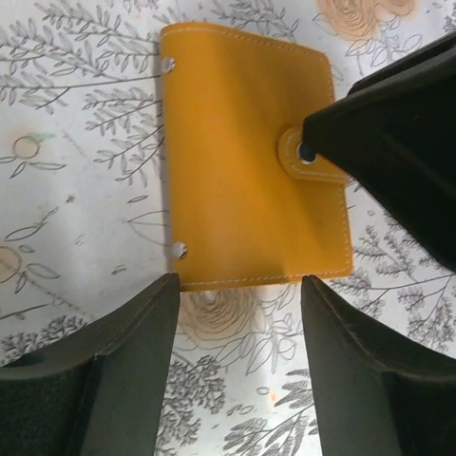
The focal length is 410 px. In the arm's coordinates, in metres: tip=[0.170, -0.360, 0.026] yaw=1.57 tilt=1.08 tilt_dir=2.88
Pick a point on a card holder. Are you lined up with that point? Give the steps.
Card holder: at (257, 201)
Going straight down, the gripper lands at: (236, 284)
Error right in the picture ≈ 0.008 m
Error up in the picture ≈ 0.032 m
Picture right, in the arm's axes = (cos(yaw), sin(yaw)) = (cos(1.57), sin(1.57)) = (0.001, 1.000)
Picture up, in the arm's axes = (-sin(yaw), cos(yaw)) = (-1.000, 0.001)
Move = error right × picture right + error up × picture up = 0.008 × (0.001, 1.000) + 0.032 × (-1.000, 0.001) = (-0.032, 0.008) m
Goal = tip + move = (0.170, -0.360) + (-0.032, 0.008) = (0.138, -0.352) m
Length of the move = √((-0.032)² + 0.008²) = 0.033 m
Lined up (within 0.02 m)? 0.033 ≥ 0.02, so no
